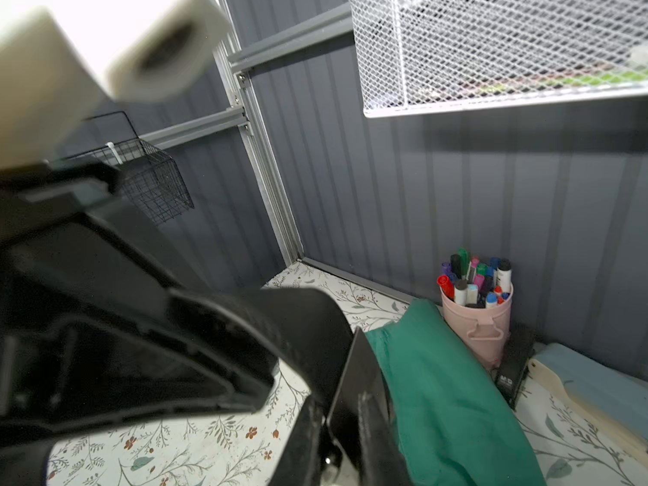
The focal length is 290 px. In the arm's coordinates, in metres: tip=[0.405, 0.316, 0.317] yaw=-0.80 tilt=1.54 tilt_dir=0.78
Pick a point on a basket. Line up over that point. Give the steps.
Basket: pixel (524, 44)
Where the gripper would land: (345, 410)
Error right in the picture ≈ 0.153 m
Error up in the picture ≈ 0.204 m
Picture right, in the arm's axes = (cos(yaw), sin(yaw)) = (cos(-0.80), sin(-0.80)) = (0.697, -0.717)
Picture up, in the arm's axes = (-sin(yaw), cos(yaw)) = (0.717, 0.697)
Move = error right * picture right + error up * picture up = 0.153 * (0.697, -0.717) + 0.204 * (0.717, 0.697) = (0.253, 0.032) m
Target = tip + move = (0.405, 0.316) + (0.253, 0.032) = (0.658, 0.348) m
Length of the move = sqrt(0.253^2 + 0.032^2) = 0.255 m
Lined up before moving (within 0.02 m)? 0.255 >= 0.02, so no
